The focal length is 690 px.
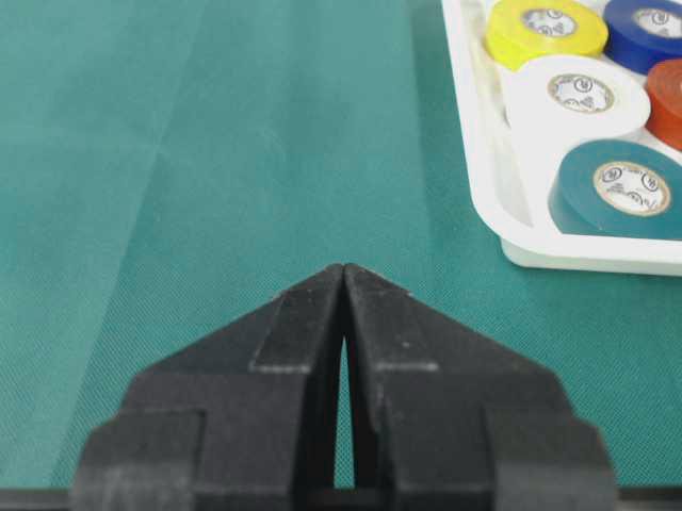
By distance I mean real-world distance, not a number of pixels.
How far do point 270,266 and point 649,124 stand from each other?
208mm

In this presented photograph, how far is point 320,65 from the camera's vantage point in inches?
16.71

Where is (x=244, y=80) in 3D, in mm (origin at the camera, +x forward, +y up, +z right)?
(415, 111, -55)

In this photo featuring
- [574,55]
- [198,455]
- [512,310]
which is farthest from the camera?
[574,55]

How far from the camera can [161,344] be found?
0.950 ft

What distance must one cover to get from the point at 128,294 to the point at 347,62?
207mm

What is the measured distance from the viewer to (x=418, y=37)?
0.44 meters

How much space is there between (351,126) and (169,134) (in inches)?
3.96

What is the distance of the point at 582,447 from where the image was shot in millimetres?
81

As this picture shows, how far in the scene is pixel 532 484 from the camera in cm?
8.0

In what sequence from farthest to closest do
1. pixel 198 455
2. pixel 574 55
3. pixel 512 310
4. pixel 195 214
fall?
pixel 574 55 > pixel 195 214 > pixel 512 310 > pixel 198 455

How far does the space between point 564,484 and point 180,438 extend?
0.04 m

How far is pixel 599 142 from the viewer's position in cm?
32.2

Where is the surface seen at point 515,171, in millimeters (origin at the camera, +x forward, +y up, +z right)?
(353, 48, 91)

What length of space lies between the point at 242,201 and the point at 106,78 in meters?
0.14

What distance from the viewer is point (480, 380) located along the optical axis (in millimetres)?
95

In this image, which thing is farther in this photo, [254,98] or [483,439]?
[254,98]

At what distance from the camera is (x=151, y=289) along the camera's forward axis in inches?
12.22

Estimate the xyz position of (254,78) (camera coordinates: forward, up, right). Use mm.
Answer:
(416, 113, -50)

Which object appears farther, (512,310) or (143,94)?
(143,94)

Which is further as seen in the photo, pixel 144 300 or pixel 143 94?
pixel 143 94

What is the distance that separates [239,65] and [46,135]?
0.12 meters

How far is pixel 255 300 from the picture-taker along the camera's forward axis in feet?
1.01
